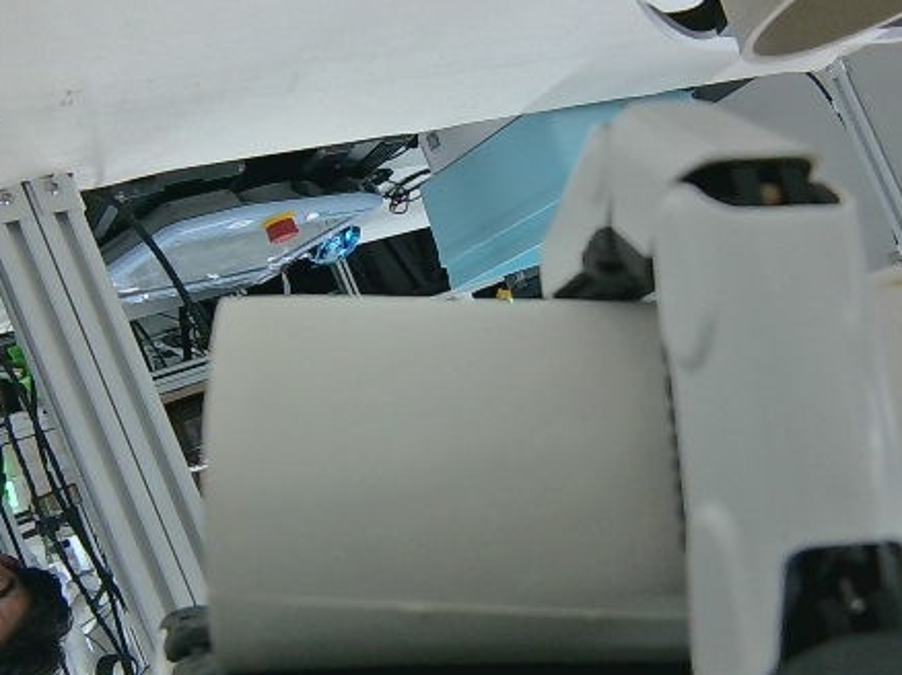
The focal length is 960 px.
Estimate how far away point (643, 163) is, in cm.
9.8
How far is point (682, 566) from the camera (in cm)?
10.0
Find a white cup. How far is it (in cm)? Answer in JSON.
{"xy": [425, 503], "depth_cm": 10.1}
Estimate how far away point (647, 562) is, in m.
0.100
